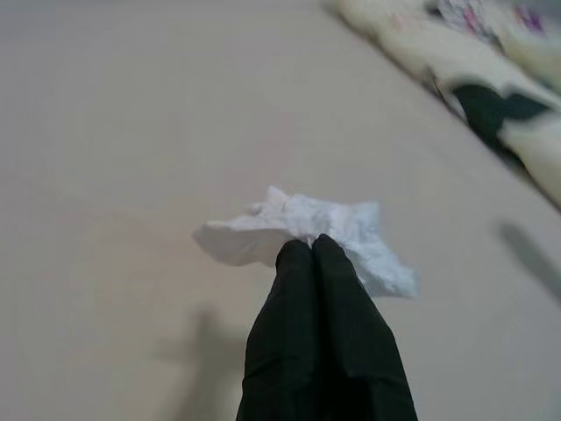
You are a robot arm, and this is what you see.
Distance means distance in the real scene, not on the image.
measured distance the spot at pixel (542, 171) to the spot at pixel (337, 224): 40 cm.
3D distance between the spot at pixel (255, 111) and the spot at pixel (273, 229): 32 cm.
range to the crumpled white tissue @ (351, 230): 12 cm.
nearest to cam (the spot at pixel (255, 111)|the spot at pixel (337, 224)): The spot at pixel (337, 224).
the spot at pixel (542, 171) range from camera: 40 cm.
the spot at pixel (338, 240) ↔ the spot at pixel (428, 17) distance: 72 cm.
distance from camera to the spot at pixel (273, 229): 12 cm.
